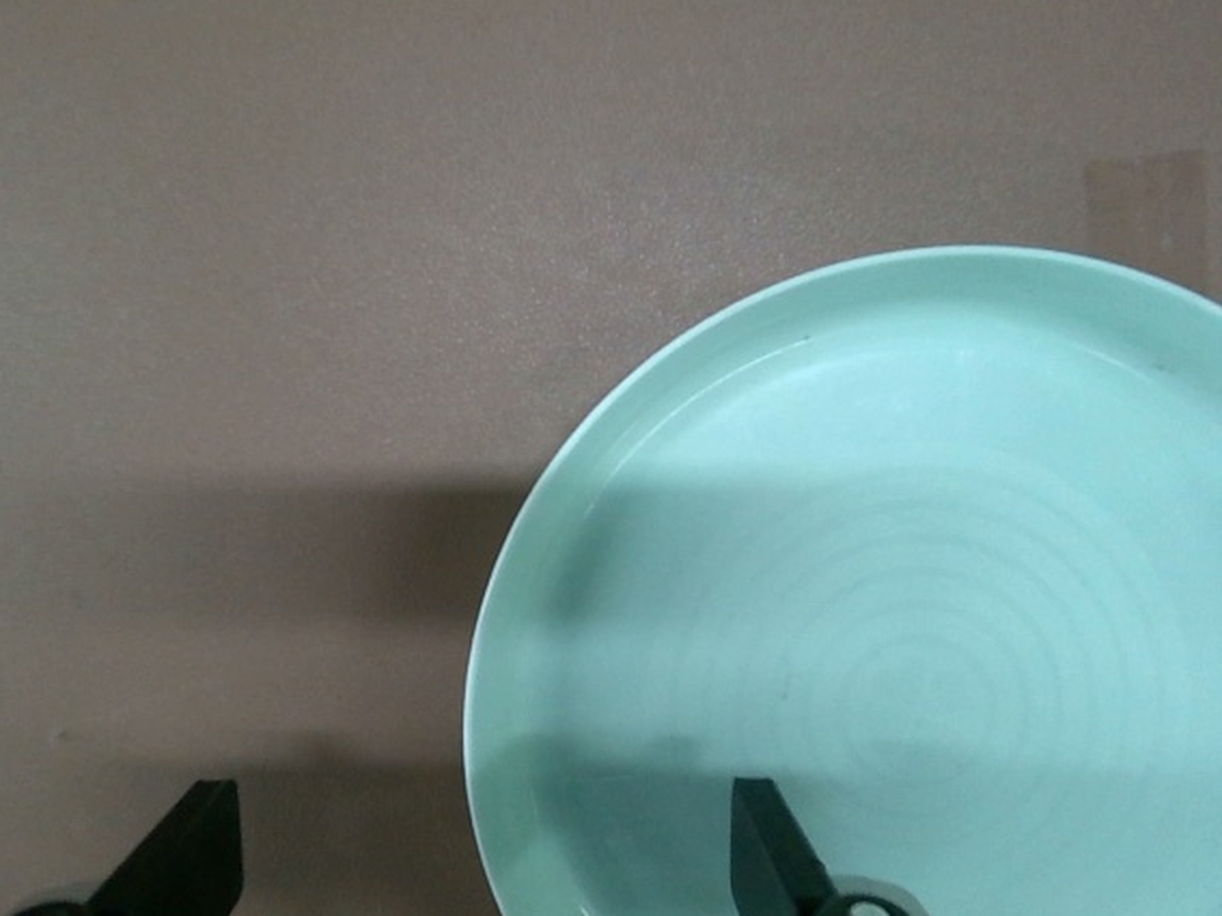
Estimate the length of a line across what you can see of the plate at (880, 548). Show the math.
Physical size ≈ 12.5 cm
Edges: (843, 264), (843, 873)
Size in pixels = 873 − 264 = 609 px
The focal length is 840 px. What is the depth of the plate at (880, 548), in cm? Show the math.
Depth = focal length × physical size ÷ size in pixels = 840 × 12.5 ÷ 609 = 17.2 cm
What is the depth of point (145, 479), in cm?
17.8
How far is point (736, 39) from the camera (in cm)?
16.5
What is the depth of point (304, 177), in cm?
17.2
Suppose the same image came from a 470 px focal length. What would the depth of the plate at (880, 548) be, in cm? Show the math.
Depth = focal length × physical size ÷ size in pixels = 470 × 12.5 ÷ 609 = 9.6 cm
